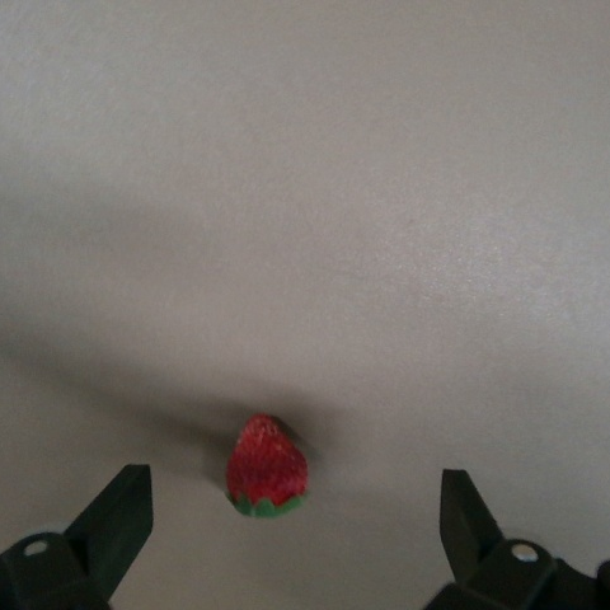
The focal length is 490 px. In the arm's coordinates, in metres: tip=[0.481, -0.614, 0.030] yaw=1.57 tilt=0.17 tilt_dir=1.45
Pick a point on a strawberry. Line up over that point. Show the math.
Strawberry: pixel (266, 475)
Going straight down, the gripper lands at: (292, 473)
Gap right in the picture ≈ -0.010 m
Gap up in the picture ≈ 0.001 m
Picture right, in the arm's axes = (cos(yaw), sin(yaw)) = (cos(1.57), sin(1.57)) = (0.001, 1.000)
Picture up, in the arm's axes = (-sin(yaw), cos(yaw)) = (-1.000, 0.001)
Move = gap right × picture right + gap up × picture up = -0.010 × (0.001, 1.000) + 0.001 × (-1.000, 0.001) = (-0.001, -0.010) m
Target = tip + move = (0.481, -0.614) + (-0.001, -0.010) = (0.480, -0.624) m
Distance to move = √((-0.001)² + (-0.010)²) = 0.010 m
Lined up already (within 0.02 m)? 0.010 < 0.02, so yes
